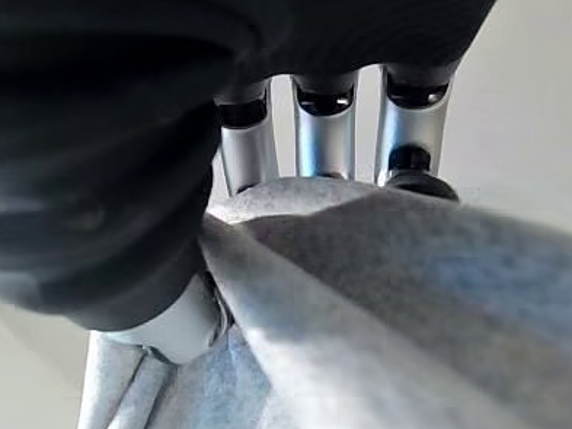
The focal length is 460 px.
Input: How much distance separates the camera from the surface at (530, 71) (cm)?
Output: Estimated at 53.0 centimeters.
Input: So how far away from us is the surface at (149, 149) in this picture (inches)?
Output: It's about 2.6 inches away.
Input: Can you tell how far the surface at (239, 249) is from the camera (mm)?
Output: Somewhere near 105 millimeters.
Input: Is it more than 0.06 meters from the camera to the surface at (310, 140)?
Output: yep
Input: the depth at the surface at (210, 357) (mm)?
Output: Around 113 millimeters.
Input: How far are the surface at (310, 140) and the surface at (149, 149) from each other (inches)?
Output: 3.1 inches or so.
